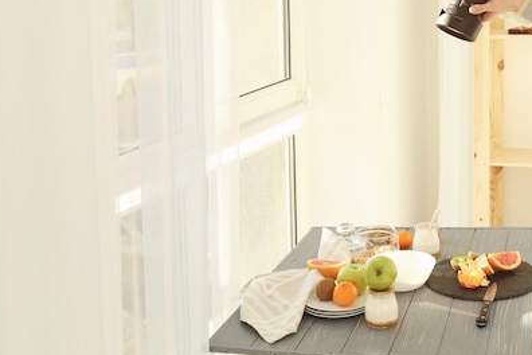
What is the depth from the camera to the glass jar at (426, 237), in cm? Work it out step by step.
Opposite edges: (428, 222), (428, 254)
Real size across the line of sight ≈ 6.4 cm
Size in pixels = 254 − 222 = 32 px
Focal length ≈ 1030 px
Distance = focal length × real size ÷ size in pixels = 1030 × 6.4 ÷ 32 = 206.0 cm
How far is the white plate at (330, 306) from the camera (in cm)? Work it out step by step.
Opposite edges: (305, 305), (364, 306)
Real size across the line of sight ≈ 10.3 cm
Size in pixels = √((364 − 305)² + (306 − 305)²) = 59 px
Distance = focal length × real size ÷ size in pixels = 1030 × 10.3 ÷ 59 = 179.8 cm
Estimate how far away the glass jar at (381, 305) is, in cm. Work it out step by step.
Opposite edges: (381, 291), (381, 327)
Real size across the line of sight ≈ 6.2 cm
Size in pixels = 327 − 291 = 36 px
Distance = focal length × real size ÷ size in pixels = 1030 × 6.2 ÷ 36 = 177.4 cm
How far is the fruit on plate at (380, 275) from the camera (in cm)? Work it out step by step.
Opposite edges: (380, 254), (380, 292)
Real size across the line of sight ≈ 6.4 cm
Size in pixels = 292 − 254 = 38 px
Distance = focal length × real size ÷ size in pixels = 1030 × 6.4 ÷ 38 = 173.5 cm
